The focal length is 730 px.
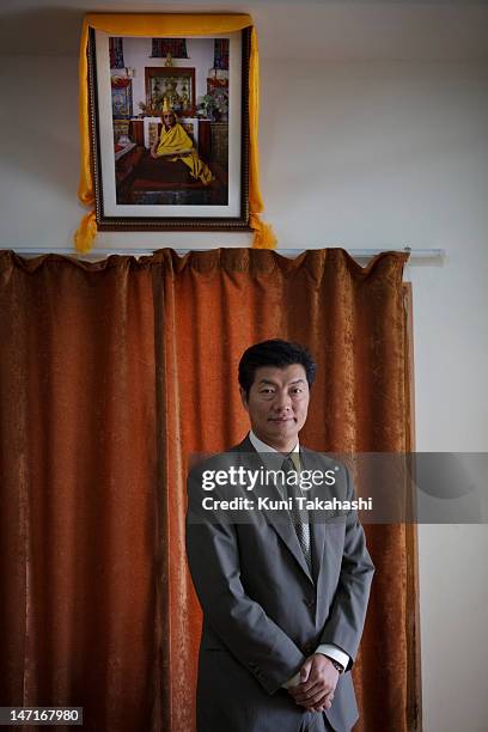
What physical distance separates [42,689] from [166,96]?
7.09 ft

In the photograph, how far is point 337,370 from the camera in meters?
2.65

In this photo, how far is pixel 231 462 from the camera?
201cm

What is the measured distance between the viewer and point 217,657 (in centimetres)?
188

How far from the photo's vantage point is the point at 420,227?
9.27ft

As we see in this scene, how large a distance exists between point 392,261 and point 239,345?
64 cm

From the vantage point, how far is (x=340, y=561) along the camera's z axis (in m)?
1.98

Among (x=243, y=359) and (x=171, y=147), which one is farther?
(x=171, y=147)

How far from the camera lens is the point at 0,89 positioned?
2.80m

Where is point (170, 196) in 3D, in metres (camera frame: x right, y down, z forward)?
(-0.27, -0.63, 2.72)

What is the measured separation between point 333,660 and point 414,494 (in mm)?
984

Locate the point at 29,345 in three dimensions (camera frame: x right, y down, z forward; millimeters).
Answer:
(-785, -77, 2682)

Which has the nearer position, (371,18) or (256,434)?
(256,434)

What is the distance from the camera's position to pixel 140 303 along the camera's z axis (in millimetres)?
2697

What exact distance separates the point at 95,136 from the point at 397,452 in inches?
62.2

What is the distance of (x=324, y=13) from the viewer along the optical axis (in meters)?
2.55

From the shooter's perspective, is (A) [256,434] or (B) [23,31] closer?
(A) [256,434]

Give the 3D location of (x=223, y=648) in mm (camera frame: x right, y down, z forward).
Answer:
(-54, 724, 1876)

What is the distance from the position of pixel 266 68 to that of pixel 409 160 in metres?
0.66

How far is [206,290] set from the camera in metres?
2.70

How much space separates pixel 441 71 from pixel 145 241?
1.34 meters
